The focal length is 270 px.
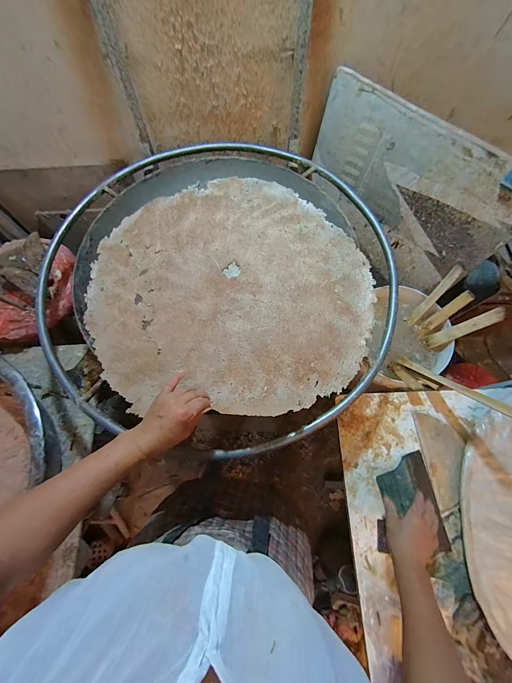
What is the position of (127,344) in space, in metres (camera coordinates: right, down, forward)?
(-0.262, 0.006, 0.559)

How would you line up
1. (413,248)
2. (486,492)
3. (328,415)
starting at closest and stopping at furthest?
(328,415)
(486,492)
(413,248)

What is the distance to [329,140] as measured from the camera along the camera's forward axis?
0.819 metres

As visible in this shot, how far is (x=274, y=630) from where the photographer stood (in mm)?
233

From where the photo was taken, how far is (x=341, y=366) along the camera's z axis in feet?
1.761

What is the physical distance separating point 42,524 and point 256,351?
389mm

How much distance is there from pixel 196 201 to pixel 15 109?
28.12 inches

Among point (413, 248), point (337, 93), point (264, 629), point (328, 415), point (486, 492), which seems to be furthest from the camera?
point (413, 248)

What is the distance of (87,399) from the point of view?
550 mm

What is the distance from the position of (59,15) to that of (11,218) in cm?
70.7

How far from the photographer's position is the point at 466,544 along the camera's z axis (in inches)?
22.83

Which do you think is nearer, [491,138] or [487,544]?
[487,544]

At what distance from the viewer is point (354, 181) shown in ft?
2.794

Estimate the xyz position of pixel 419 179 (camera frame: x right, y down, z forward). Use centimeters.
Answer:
(44.0, -43.8, 73.7)

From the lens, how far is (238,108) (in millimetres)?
789

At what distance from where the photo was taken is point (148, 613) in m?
0.215

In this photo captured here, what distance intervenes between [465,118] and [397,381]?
35.78 inches

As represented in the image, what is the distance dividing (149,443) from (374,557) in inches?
22.03

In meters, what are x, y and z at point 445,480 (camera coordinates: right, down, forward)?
(0.436, 0.320, 0.629)

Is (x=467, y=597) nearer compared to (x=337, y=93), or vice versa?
(x=467, y=597)

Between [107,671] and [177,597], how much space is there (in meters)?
0.064

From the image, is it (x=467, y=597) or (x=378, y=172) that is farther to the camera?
(x=378, y=172)

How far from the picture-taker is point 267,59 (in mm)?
692
